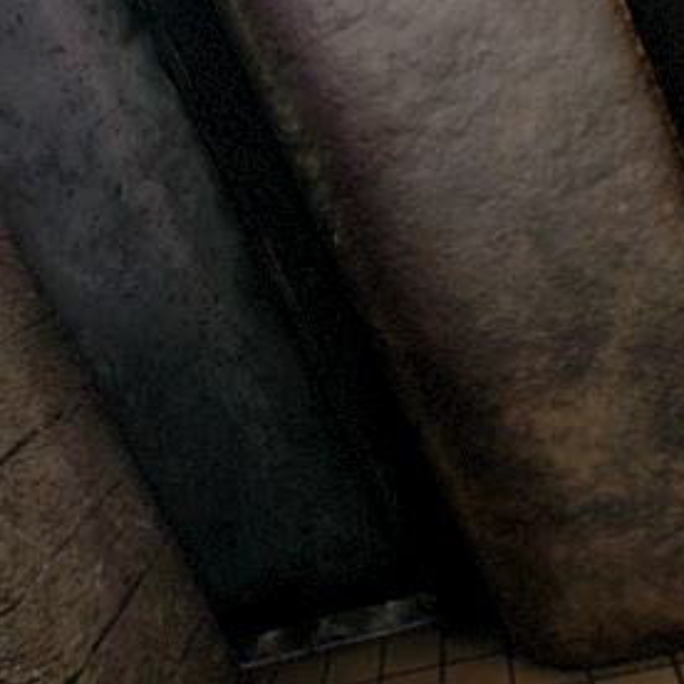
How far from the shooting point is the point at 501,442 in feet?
11.8

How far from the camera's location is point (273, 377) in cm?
457

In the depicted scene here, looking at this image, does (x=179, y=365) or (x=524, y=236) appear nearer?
(x=524, y=236)

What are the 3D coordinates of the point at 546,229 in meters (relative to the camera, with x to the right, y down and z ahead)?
(0.76, -0.44, 3.33)

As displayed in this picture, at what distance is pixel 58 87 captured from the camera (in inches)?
168

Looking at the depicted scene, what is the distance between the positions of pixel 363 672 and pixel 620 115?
3.05 metres

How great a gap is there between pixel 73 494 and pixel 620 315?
2.31 meters

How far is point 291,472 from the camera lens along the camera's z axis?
15.5ft

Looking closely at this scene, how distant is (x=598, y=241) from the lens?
10.9 ft

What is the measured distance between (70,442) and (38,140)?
6.71 ft

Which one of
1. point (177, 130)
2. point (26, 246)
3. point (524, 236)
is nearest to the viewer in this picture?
point (524, 236)

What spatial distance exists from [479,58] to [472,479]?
1.78m

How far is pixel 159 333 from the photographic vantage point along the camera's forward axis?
4571mm

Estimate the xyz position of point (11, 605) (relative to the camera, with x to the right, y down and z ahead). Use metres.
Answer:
(-1.15, 0.92, 2.58)

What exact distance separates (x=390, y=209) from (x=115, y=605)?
1981mm

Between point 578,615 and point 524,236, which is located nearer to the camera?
point 524,236

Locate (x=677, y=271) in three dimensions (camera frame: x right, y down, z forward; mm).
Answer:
(1234, -268, 3322)

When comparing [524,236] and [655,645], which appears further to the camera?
[655,645]

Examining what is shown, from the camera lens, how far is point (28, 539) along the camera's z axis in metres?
2.75

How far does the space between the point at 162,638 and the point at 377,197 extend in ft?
6.86

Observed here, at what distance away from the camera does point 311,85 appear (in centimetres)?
329

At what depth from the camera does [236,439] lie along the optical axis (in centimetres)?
471

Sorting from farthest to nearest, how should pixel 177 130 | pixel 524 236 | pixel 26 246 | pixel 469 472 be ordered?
pixel 26 246 > pixel 177 130 > pixel 469 472 > pixel 524 236
